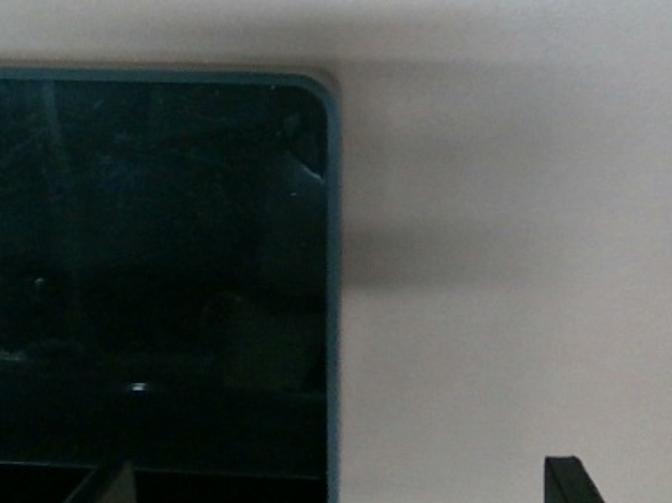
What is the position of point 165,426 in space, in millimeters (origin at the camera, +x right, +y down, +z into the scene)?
(-93, 96, 393)

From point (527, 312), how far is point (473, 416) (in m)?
0.066

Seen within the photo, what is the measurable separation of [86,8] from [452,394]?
0.260 meters

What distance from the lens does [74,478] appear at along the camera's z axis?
401 mm

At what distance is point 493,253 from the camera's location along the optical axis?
337mm

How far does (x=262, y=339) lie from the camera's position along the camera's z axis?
367mm

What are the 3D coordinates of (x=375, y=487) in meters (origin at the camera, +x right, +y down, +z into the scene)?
(0.023, 0.132, 0.394)

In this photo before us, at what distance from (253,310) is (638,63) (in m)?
0.220

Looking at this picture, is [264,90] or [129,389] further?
[129,389]

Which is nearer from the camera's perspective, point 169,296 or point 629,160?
point 629,160

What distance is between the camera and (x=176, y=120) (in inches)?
13.00

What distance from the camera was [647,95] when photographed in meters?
0.301

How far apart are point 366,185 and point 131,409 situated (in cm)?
18.2

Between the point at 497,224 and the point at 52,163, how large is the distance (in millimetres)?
218

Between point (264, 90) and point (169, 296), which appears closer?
point (264, 90)

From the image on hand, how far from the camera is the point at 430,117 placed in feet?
1.038

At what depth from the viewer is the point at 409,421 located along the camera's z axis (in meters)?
0.376

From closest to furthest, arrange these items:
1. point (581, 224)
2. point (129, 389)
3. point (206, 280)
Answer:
point (581, 224) → point (206, 280) → point (129, 389)

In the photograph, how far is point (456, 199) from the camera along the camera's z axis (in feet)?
1.080

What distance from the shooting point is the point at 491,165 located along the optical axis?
0.321 metres

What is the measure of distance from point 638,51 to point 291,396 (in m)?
0.244

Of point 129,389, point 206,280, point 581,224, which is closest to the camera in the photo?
point 581,224

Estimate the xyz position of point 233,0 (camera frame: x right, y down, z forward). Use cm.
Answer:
(-4.5, -11.2, 30.8)
